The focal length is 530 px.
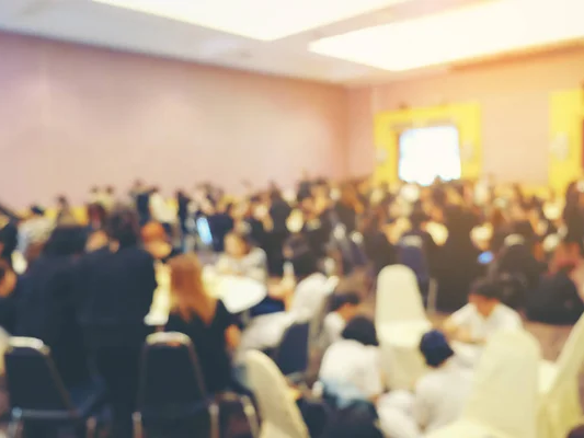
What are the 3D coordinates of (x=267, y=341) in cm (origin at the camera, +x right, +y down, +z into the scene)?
(-15, 74, 321)

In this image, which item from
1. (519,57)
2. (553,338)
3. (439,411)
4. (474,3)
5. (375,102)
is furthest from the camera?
(375,102)

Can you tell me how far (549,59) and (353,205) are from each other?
21.8 ft

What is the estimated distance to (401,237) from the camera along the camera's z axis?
5756 millimetres

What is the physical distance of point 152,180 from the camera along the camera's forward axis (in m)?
11.0

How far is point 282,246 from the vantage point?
6281 millimetres

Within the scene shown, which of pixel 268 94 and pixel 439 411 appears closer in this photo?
pixel 439 411

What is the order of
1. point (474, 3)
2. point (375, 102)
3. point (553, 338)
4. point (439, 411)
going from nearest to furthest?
point (439, 411), point (553, 338), point (474, 3), point (375, 102)

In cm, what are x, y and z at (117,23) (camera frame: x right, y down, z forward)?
(-266, -298, 812)

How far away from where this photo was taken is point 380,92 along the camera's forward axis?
574 inches

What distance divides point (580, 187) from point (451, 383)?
26.4ft

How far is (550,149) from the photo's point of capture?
37.6 ft

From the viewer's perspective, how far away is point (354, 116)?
1531 cm

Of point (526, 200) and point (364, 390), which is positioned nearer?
point (364, 390)

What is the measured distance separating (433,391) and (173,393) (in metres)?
1.24

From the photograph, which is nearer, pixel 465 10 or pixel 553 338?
pixel 553 338

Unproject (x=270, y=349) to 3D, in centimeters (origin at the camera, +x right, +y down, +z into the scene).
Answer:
(-13, 79, 322)

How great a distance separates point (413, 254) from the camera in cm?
535

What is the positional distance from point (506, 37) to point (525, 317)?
5887 mm

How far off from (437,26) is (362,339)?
7.59m

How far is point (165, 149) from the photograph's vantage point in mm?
11221

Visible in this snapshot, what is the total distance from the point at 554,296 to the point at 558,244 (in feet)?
5.53

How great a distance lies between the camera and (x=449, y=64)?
11.8 metres
